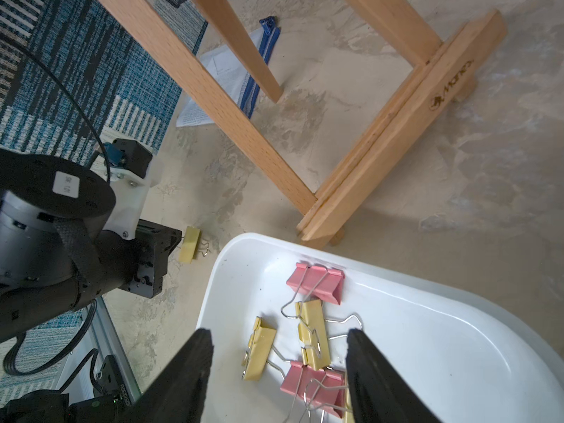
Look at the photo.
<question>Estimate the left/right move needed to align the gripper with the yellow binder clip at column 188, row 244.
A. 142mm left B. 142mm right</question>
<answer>A</answer>
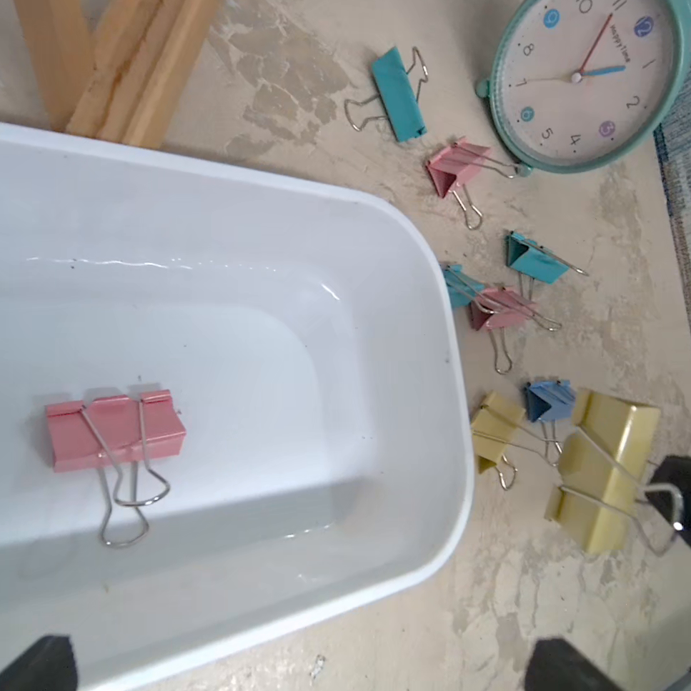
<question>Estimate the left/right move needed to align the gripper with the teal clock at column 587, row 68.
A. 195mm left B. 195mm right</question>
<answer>B</answer>
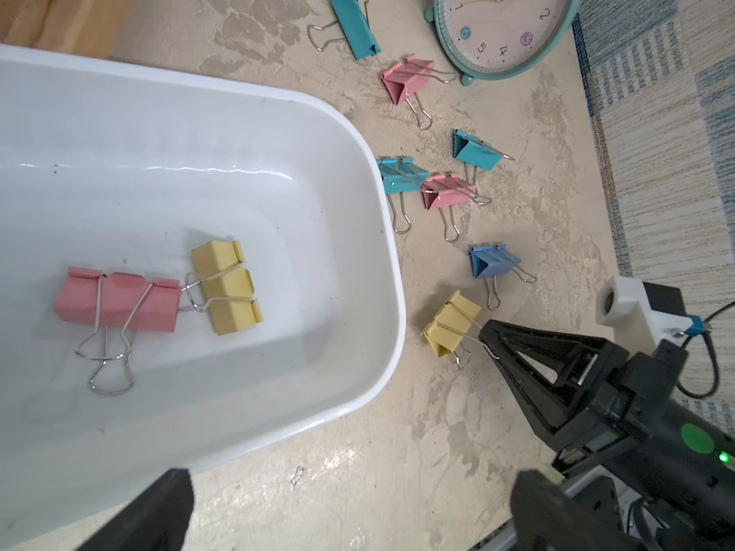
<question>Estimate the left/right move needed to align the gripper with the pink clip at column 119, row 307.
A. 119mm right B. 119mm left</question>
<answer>B</answer>
